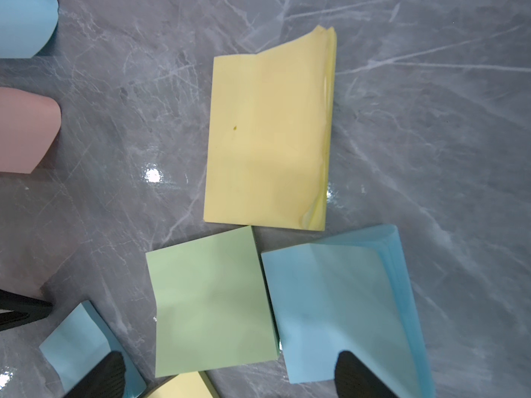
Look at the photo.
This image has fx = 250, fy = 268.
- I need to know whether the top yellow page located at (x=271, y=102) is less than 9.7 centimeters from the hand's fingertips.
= Nope
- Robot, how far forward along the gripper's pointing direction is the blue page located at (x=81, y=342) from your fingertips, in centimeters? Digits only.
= 7
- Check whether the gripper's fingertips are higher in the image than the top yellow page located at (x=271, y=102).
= Nope
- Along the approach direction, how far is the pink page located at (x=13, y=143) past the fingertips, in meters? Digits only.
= 0.15
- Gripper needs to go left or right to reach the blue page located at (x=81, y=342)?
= left
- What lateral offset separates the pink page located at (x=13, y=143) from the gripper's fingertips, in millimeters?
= left by 185
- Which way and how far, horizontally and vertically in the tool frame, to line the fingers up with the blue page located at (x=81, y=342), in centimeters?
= left by 11, down by 8
